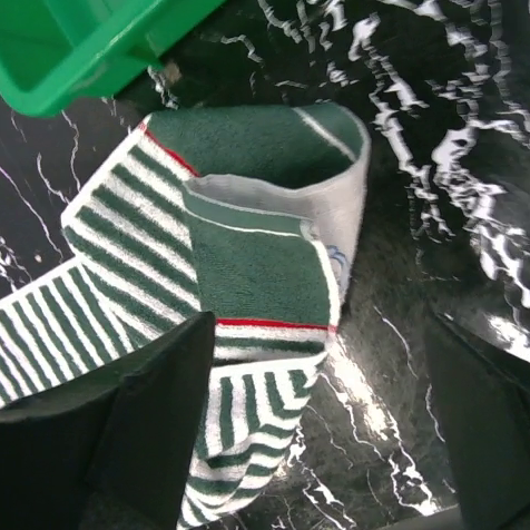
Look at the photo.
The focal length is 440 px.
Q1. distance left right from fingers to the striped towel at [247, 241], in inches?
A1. left by 1.5

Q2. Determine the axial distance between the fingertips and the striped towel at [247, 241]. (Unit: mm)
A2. 82

